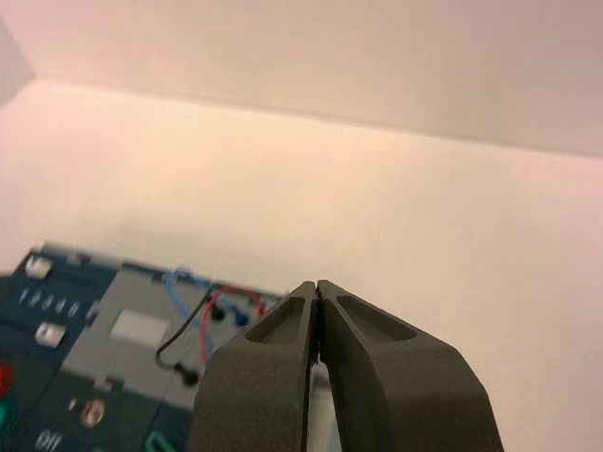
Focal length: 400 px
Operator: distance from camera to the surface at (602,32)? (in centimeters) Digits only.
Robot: 42.2
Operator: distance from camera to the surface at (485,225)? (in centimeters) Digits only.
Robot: 48.2
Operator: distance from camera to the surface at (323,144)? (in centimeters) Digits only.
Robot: 59.3
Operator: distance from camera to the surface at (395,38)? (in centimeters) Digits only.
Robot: 49.5
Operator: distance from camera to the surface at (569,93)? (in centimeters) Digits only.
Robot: 47.9
